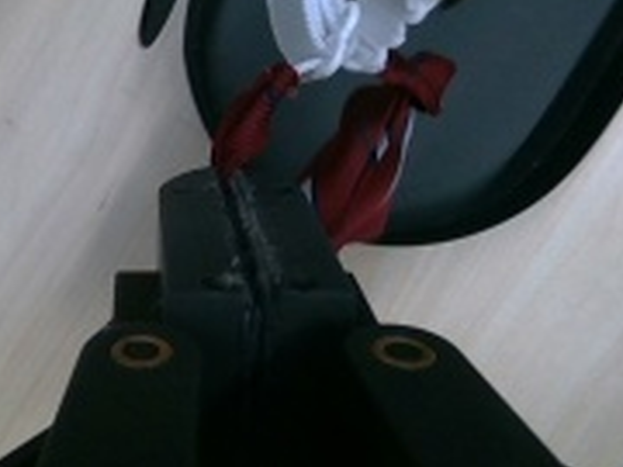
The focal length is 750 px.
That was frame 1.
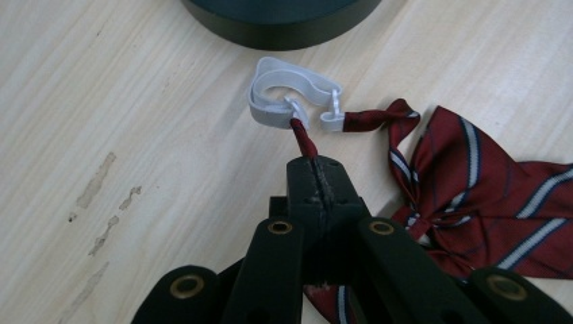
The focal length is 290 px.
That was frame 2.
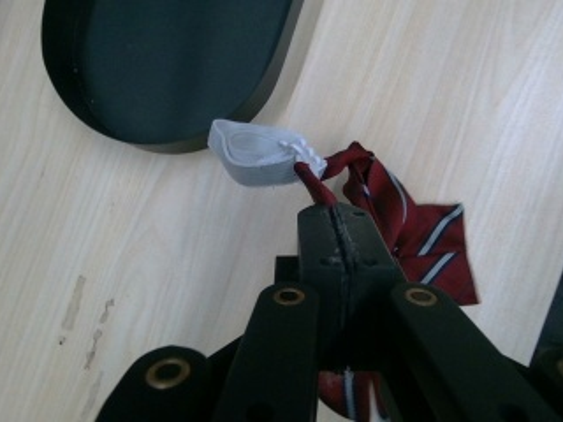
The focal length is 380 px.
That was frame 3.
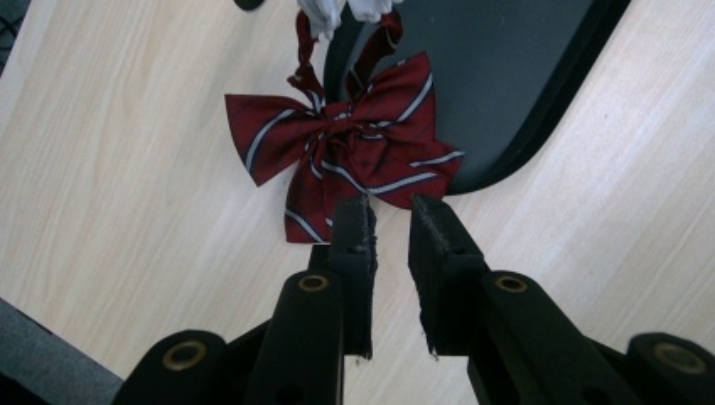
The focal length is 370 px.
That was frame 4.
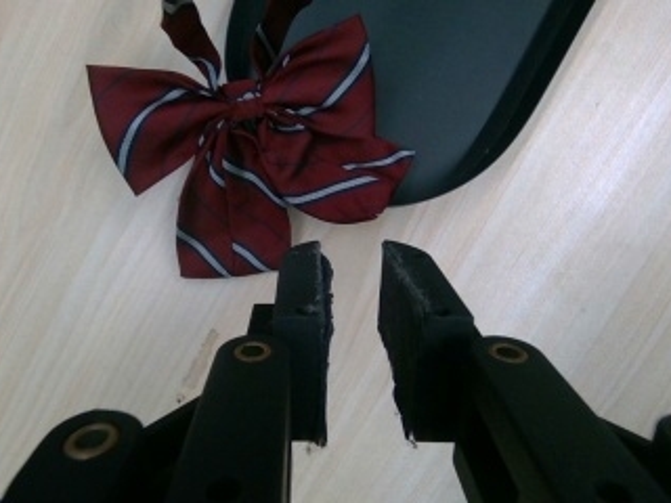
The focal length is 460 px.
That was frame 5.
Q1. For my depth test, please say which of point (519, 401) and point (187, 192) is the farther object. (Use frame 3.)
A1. point (187, 192)

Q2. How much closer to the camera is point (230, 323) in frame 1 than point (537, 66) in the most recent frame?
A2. 15.7 centimeters

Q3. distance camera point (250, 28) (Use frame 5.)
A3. approximately 23.8 centimeters

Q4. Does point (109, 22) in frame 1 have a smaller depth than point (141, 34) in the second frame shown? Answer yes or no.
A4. no

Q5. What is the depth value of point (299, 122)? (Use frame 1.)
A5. approximately 29.7 centimeters

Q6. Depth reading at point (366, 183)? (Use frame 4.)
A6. approximately 23.5 centimeters

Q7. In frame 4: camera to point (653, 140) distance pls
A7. approximately 24.3 centimeters

